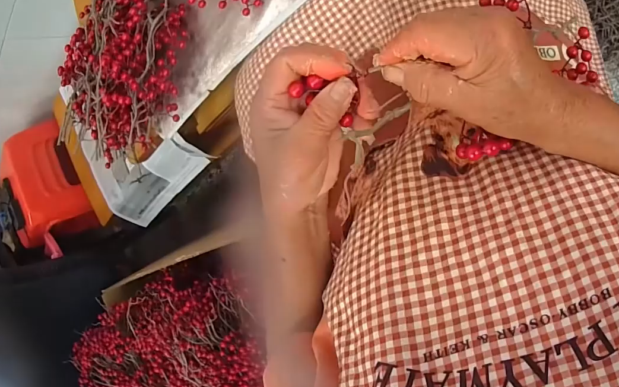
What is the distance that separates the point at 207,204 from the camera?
1349 mm

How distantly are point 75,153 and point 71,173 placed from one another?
0.265 ft

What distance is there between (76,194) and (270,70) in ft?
3.725

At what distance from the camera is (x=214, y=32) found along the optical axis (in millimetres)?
463

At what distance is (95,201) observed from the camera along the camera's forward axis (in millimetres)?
1012

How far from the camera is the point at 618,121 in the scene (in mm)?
171

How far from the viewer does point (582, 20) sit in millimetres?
376

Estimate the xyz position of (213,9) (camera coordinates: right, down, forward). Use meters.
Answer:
(-0.148, -0.247, 0.456)

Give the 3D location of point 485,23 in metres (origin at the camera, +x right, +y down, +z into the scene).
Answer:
(0.088, -0.087, 0.156)

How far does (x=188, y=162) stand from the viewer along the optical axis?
0.817 metres

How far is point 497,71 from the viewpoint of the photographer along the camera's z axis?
0.164m

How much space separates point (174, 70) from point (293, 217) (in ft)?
1.232

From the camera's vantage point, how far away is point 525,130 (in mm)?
180

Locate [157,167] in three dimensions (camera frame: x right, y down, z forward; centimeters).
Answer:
(-37.0, -5.0, 82.7)

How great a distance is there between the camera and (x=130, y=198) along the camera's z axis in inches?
36.80
